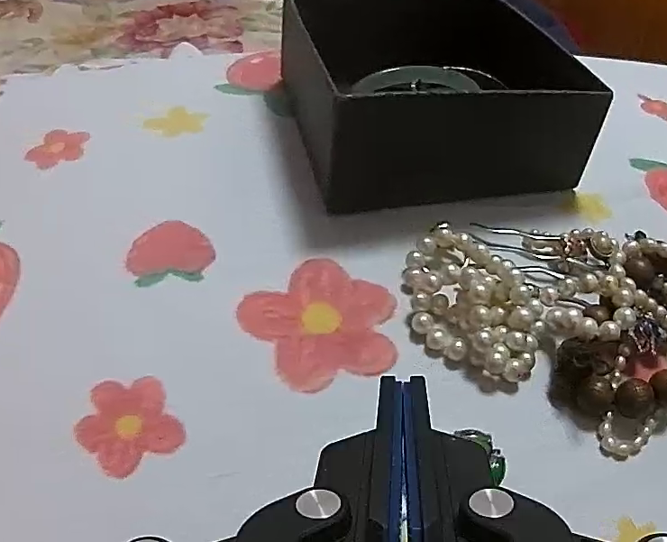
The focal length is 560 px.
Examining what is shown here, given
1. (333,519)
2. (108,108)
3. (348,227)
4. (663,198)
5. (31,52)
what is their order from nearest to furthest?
(333,519) → (348,227) → (663,198) → (108,108) → (31,52)

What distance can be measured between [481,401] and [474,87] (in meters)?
0.180

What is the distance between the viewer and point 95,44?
38.44 inches

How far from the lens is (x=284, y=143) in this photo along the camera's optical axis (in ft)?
0.876

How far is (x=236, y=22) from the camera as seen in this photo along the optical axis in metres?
1.054

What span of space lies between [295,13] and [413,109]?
0.092 m

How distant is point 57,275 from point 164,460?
9.3 centimetres

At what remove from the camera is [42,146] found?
0.261 m

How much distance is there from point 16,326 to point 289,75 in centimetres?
18.2

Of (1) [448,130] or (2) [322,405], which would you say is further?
(1) [448,130]

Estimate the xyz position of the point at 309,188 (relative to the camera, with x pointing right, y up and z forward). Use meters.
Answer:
(-0.011, 0.037, 0.245)

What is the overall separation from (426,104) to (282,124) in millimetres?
102

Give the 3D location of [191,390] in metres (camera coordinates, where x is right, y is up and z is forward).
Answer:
(-0.046, -0.038, 0.173)

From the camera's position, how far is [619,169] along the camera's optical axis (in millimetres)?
274

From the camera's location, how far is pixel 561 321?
0.181 meters

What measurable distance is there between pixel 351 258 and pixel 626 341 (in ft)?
0.362

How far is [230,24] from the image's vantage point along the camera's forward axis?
41.16 inches

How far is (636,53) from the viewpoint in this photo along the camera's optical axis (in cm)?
146.5

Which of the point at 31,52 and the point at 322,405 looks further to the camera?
the point at 31,52

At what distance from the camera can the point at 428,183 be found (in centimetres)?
22.9

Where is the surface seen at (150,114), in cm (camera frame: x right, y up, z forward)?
(-10.1, 8.3, 28.1)

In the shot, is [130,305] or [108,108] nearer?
[130,305]

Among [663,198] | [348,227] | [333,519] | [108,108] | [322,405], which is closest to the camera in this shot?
[333,519]
